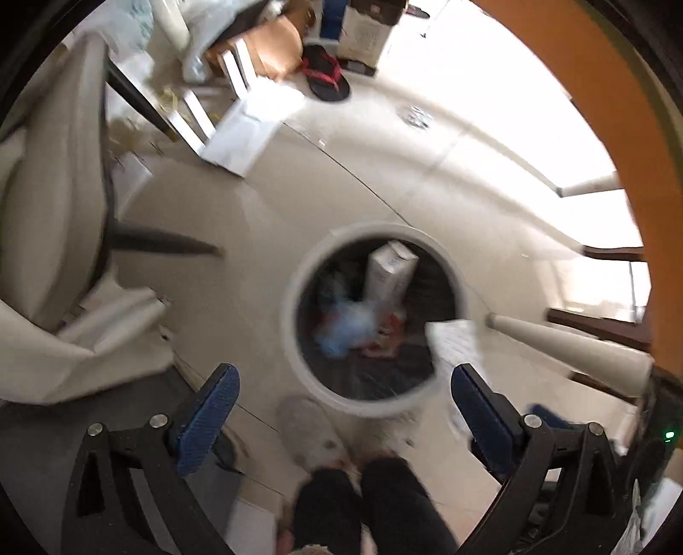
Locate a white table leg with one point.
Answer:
(572, 346)

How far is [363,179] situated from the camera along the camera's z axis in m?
0.565

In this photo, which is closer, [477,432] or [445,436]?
[477,432]

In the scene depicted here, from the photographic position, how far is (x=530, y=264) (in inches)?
24.97

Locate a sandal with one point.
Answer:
[325,77]

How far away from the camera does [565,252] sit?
2.147 feet

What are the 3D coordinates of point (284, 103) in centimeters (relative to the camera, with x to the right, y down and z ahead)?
(-13.9, -46.4, 51.9)

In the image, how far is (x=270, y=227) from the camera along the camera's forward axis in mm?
570

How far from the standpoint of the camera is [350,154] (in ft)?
1.822

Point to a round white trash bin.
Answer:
(295, 299)

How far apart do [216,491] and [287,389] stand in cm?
30.4

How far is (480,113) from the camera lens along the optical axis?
575mm

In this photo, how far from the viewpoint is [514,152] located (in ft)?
1.962

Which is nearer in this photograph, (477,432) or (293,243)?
(477,432)

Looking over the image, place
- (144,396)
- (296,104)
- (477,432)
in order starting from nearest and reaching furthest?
(477,432)
(144,396)
(296,104)

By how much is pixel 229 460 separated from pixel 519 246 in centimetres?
94.1

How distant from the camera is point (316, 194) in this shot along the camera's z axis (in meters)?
0.574

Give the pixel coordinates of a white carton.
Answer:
(391,273)

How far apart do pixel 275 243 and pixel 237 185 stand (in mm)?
174

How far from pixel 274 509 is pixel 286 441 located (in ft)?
1.057

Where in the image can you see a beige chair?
(56, 205)

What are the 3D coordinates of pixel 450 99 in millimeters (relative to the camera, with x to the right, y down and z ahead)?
(317, -554, 560)
